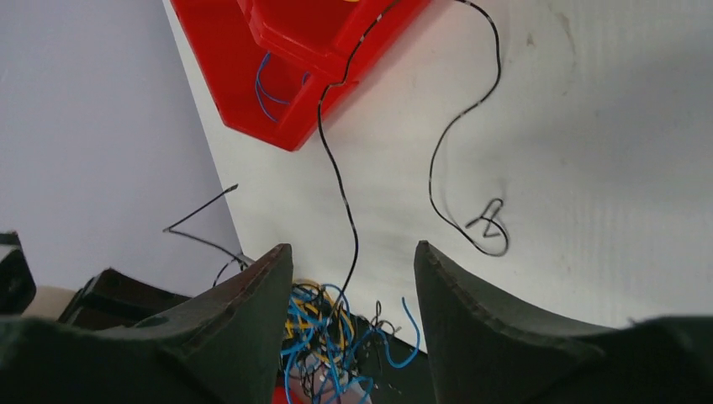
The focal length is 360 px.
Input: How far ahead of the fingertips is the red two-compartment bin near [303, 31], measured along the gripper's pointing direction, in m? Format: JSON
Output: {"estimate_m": 0.130}
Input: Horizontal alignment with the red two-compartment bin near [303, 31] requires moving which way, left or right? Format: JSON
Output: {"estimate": "left"}
